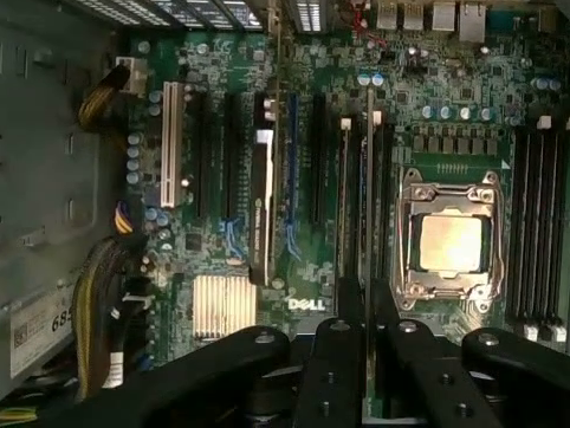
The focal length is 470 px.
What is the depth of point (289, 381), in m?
0.097
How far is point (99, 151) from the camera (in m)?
0.305
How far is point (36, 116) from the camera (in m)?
0.239
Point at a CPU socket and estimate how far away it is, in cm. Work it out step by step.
Location: (448, 257)
Endpoints: (448, 298), (451, 185)
Span in pixels = √((451 - 448)² + (298 - 185)²) = 113 px
Real span ≈ 8.1 cm
Distance from the camera = focal length × real span / span in pixels = 470 × 8.1 / 113 = 33.7 cm
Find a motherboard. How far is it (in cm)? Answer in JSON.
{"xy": [296, 162], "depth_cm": 33.1}
